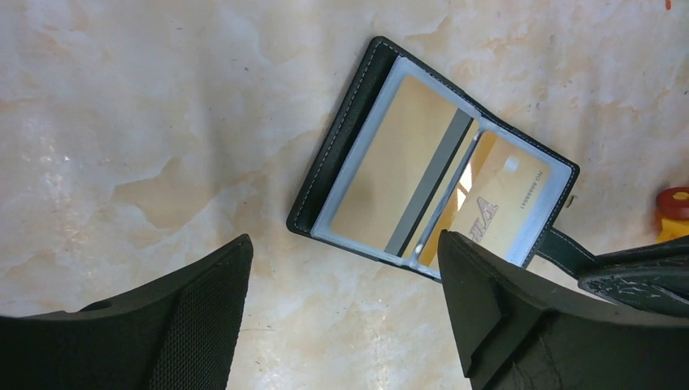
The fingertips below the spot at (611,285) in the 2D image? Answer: no
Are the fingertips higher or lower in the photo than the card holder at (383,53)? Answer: lower
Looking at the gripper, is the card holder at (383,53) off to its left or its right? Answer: right
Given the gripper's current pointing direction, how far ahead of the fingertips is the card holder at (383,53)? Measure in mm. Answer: about 79 millimetres
